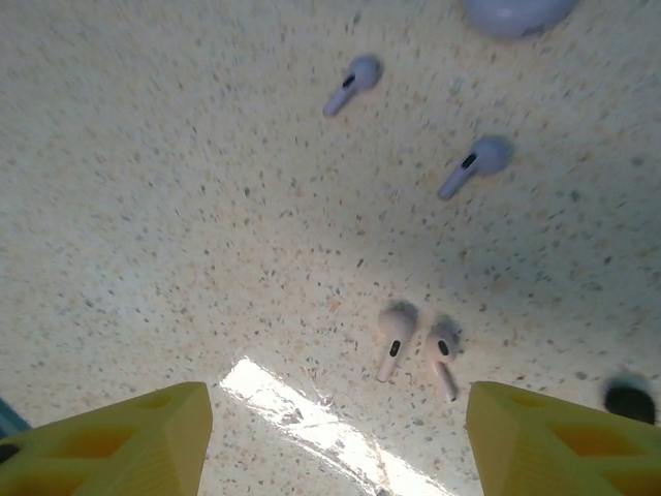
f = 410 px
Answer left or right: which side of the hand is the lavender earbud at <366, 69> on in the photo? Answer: right
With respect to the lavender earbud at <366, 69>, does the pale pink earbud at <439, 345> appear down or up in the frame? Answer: down
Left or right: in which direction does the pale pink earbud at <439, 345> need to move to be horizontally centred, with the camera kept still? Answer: left
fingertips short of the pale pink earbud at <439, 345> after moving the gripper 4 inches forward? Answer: No.
